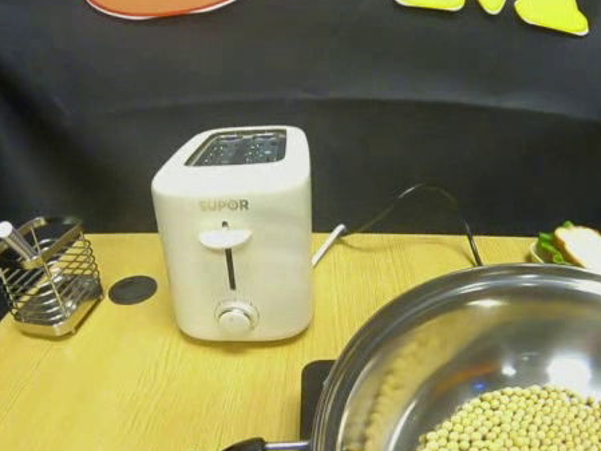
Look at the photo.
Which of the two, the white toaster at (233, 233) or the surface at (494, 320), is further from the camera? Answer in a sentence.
Of the white toaster at (233, 233) and the surface at (494, 320), the camera is farther from the white toaster at (233, 233).
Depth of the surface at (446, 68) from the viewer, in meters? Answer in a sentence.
The camera is separated from the surface at (446, 68) by 0.549 meters.
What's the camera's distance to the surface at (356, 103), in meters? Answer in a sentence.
The depth of the surface at (356, 103) is 0.562 meters.
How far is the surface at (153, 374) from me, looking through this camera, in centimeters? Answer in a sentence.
From the viewpoint of this photo, the surface at (153, 374) is 29.5 centimeters away.
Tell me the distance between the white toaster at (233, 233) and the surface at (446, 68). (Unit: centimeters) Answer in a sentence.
Going straight from the white toaster at (233, 233) to the surface at (446, 68) covers 45.0 centimeters.
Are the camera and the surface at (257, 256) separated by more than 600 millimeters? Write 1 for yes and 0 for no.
0
